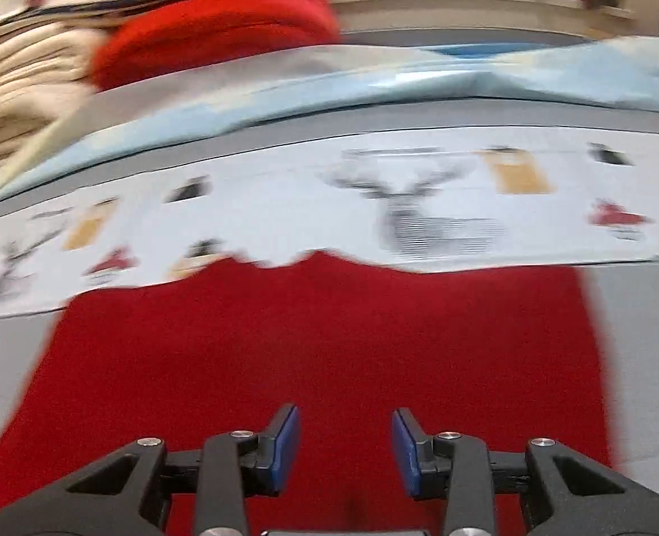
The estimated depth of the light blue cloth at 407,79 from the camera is 71.1 centimetres.
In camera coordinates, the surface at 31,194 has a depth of 78.0 centimetres.
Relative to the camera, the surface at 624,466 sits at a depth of 20.9 centimetres.
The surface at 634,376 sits 25.7 centimetres from the camera.
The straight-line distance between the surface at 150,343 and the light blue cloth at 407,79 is 61.9 centimetres.
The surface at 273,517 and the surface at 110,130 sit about 91.0 centimetres from each other.
